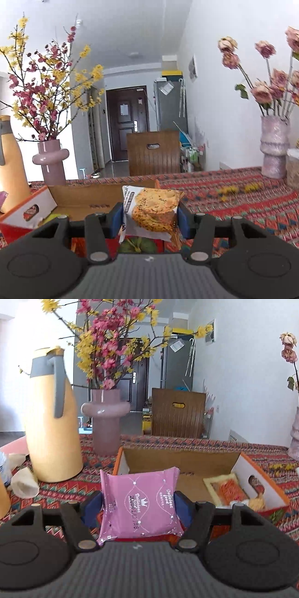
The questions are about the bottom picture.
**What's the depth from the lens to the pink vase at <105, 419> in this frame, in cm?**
approx. 47.5cm

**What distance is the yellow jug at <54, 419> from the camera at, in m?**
approx. 0.309m

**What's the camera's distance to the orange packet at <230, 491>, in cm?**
approx. 34.9cm

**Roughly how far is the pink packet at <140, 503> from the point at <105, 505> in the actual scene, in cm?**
approx. 2.8cm

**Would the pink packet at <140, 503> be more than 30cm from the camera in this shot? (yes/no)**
no

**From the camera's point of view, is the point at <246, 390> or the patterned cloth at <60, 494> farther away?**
the point at <246, 390>

